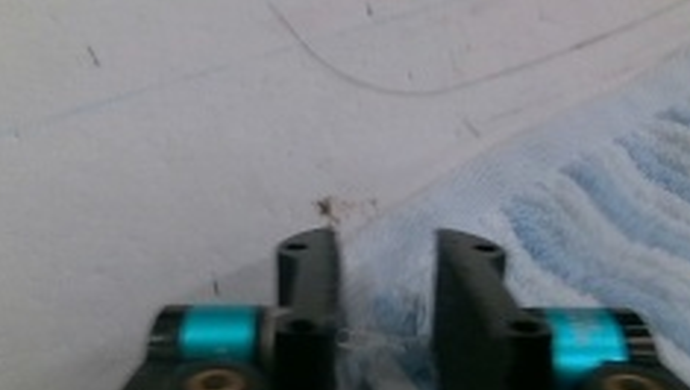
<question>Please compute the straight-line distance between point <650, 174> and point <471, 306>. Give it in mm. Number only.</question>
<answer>75</answer>
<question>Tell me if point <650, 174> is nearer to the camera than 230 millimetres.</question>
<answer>Yep</answer>
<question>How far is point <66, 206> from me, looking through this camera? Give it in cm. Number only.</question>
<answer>11.1</answer>
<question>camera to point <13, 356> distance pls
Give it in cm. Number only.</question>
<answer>9.5</answer>
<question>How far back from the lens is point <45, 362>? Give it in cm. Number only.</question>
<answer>9.6</answer>
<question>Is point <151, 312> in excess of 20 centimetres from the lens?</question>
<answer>Nope</answer>
